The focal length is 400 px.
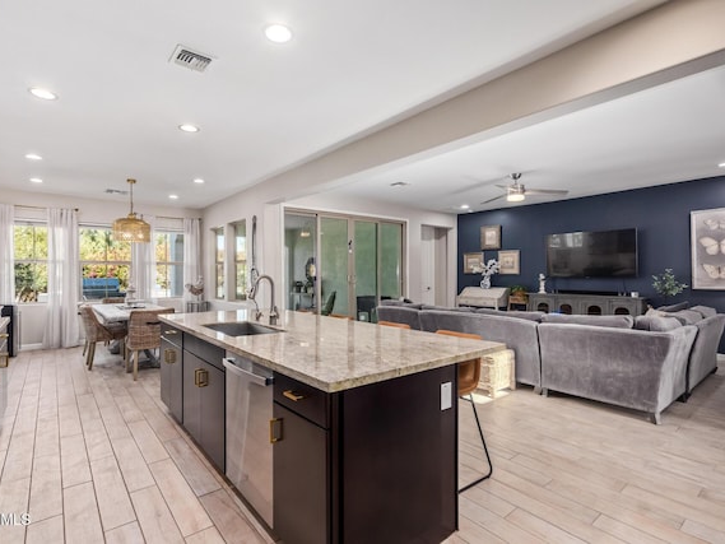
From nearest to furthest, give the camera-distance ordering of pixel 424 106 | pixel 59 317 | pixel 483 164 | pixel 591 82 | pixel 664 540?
pixel 664 540, pixel 591 82, pixel 424 106, pixel 483 164, pixel 59 317

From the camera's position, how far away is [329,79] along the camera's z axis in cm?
271

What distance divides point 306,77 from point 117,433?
2.97m

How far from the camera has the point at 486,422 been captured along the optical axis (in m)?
3.29

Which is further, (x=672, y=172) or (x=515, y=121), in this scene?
(x=672, y=172)

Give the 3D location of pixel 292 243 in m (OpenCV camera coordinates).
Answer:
(-1.14, -0.45, 6.35)

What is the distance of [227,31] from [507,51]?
1619 millimetres

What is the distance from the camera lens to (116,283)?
696cm

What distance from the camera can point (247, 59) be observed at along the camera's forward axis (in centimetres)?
243

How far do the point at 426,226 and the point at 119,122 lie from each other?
6405 millimetres

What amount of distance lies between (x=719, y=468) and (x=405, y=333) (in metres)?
2.14

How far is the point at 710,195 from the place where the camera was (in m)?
5.90

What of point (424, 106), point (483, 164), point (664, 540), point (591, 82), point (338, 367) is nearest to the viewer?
point (338, 367)

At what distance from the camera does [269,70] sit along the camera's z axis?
258 cm

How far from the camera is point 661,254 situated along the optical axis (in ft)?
20.8

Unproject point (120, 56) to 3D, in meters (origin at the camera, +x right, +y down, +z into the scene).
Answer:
(-1.48, -1.31, 2.36)

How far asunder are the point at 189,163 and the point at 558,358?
14.9 ft

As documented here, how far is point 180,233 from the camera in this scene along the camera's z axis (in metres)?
7.62

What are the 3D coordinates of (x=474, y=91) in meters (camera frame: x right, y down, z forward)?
(0.79, -1.28, 2.83)

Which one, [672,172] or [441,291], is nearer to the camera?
[672,172]

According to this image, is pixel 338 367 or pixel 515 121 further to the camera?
pixel 515 121

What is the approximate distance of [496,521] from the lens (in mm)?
2003

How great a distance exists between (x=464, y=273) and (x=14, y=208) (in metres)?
8.28
